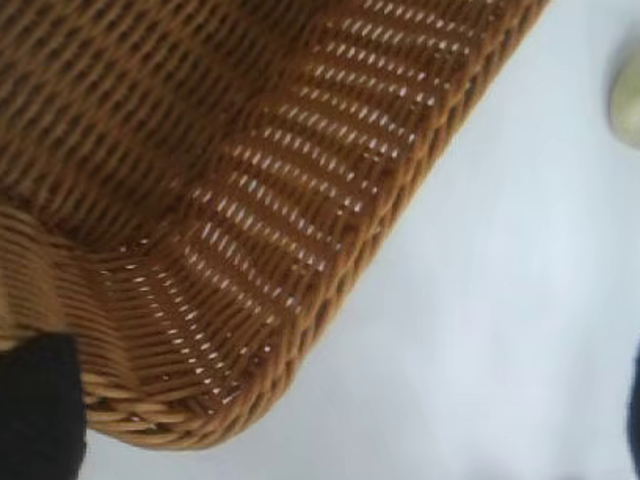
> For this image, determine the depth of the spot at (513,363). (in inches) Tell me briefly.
The depth at the spot at (513,363) is 19.0 inches.
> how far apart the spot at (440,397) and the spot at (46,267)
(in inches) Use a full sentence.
The distance from the spot at (440,397) to the spot at (46,267) is 10.0 inches.
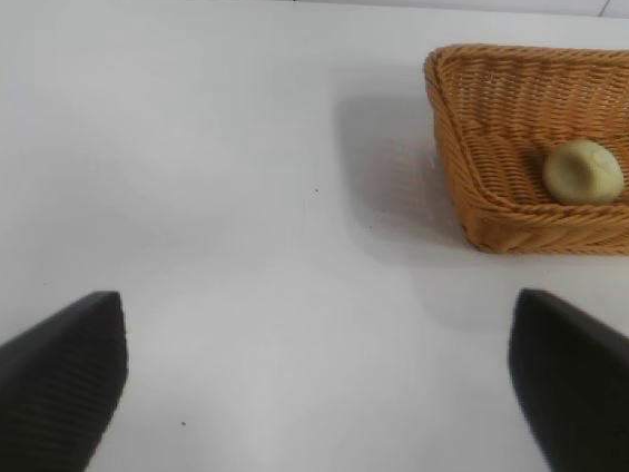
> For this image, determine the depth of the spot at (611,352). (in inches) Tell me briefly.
The depth at the spot at (611,352) is 3.6 inches.
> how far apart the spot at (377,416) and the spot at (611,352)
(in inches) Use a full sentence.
The distance from the spot at (377,416) to the spot at (611,352) is 11.8 inches.
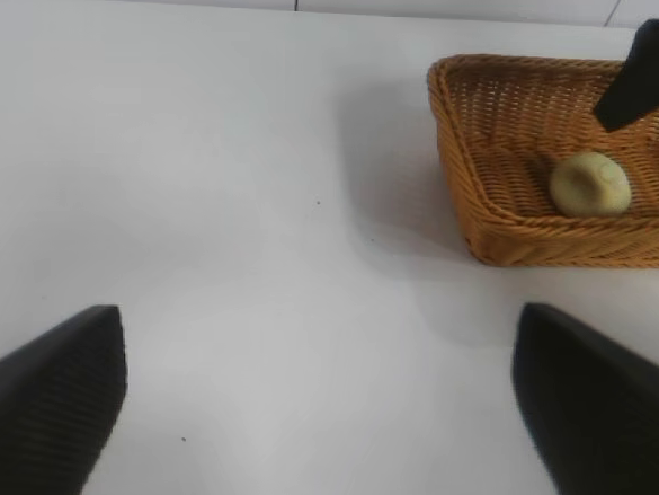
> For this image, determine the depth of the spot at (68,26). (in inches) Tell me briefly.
The depth at the spot at (68,26) is 23.5 inches.
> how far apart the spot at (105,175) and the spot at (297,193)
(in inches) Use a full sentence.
The distance from the spot at (105,175) to the spot at (297,193) is 6.3 inches.
